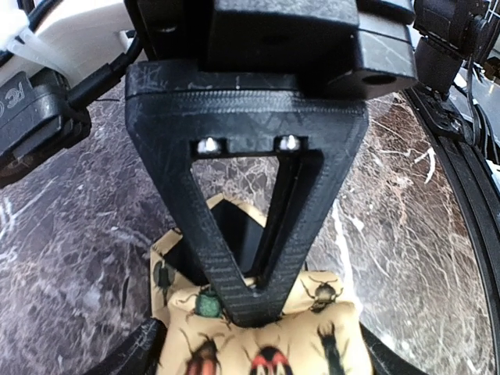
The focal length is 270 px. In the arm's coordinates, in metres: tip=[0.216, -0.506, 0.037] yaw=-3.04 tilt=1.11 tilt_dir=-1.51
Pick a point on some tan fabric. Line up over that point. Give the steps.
Tan fabric: pixel (316, 339)
Going straight down, the gripper lands at: (249, 330)
Offset right in the image ≈ 0.014 m
Offset up in the image ≈ -0.008 m
Image right, in the arm's axes = (cos(yaw), sin(yaw)) = (cos(-3.04), sin(-3.04)) = (-0.995, -0.101)
Image up, in the arm's axes = (-sin(yaw), cos(yaw)) = (0.101, -0.995)
Move = offset right × image right + offset up × image up = 0.014 × (-0.995, -0.101) + (-0.008) × (0.101, -0.995) = (-0.015, 0.007) m
Goal = tip + move = (0.216, -0.506) + (-0.015, 0.007) = (0.201, -0.499) m
Length of the move = √((-0.015)² + 0.007²) = 0.017 m
Already lined up (within 0.02 m)? 0.017 < 0.02, so yes
